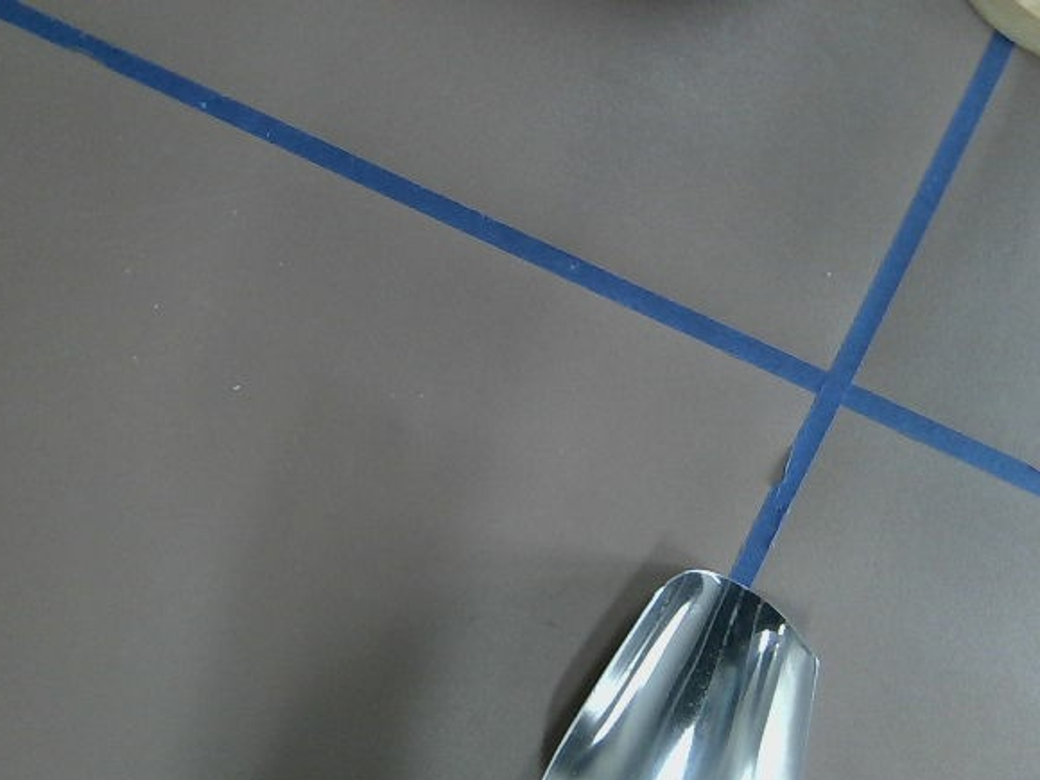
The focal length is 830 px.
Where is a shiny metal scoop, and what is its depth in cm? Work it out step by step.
Location: (675, 766)
Endpoints: (582, 709), (802, 750)
Span in pixels = √((802 - 582)² + (750 - 709)²) = 224 px
True span ≈ 8.9 cm
Distance from the camera = focal length · true span / span in pixels = 830 · 8.9 / 224 = 33.0 cm
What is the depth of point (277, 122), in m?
0.346
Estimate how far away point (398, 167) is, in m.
0.345
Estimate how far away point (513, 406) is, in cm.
34.5
